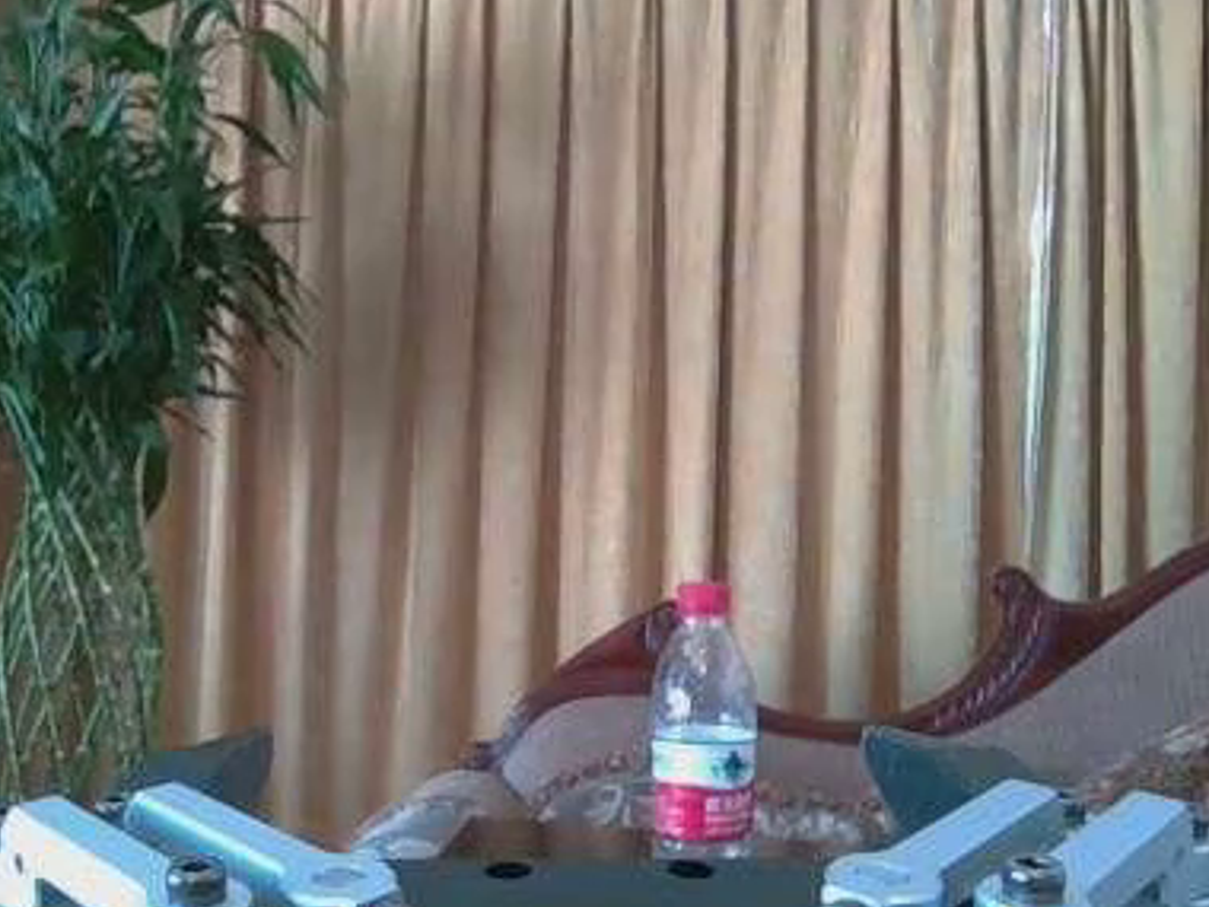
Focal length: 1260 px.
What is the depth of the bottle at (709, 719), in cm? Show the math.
True span ≈ 6.0 cm
Endpoints: (653, 719), (755, 719)
Span in the image = 755 − 653 = 102 px
Distance from the camera = focal length × true span ÷ span in the image = 1260 × 6.0 ÷ 102 = 74.1 cm
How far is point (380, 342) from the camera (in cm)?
279.6
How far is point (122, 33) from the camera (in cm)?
222.3
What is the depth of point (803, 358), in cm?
263.6
